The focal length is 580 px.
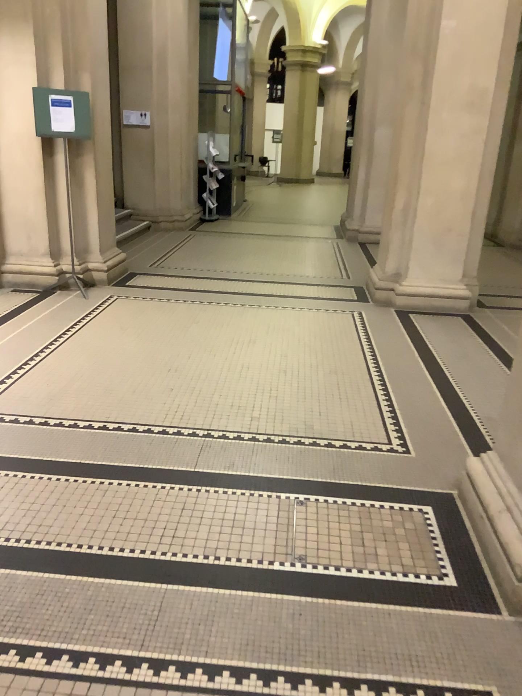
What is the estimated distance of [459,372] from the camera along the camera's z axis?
4039 mm

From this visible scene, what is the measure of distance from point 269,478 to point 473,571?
0.95 meters

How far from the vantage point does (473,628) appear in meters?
1.86

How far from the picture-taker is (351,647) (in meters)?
1.81

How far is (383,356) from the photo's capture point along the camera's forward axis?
13.8 feet

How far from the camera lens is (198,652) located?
5.82ft

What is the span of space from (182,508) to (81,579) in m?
0.53

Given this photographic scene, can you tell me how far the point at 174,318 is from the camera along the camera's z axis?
15.9 feet

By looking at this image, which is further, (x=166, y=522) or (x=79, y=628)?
(x=166, y=522)

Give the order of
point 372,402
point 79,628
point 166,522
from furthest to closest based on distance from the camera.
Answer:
point 372,402, point 166,522, point 79,628

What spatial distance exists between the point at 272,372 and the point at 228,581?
76.3 inches

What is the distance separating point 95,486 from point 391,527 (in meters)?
1.28

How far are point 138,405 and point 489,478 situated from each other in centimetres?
190

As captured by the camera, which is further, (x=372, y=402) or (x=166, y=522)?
(x=372, y=402)

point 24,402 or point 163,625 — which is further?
point 24,402

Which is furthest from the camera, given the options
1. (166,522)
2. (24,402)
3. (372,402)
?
(372,402)

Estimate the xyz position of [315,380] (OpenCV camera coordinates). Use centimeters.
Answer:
(36, 26, 375)

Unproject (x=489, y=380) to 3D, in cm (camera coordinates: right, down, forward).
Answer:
(155, 27, 390)

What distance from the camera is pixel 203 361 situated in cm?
397

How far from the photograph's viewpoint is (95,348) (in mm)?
4105

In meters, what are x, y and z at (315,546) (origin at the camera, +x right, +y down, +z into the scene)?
(0.21, 0.80, 2.22)

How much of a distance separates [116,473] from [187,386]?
3.36 feet

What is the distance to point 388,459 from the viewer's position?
114 inches
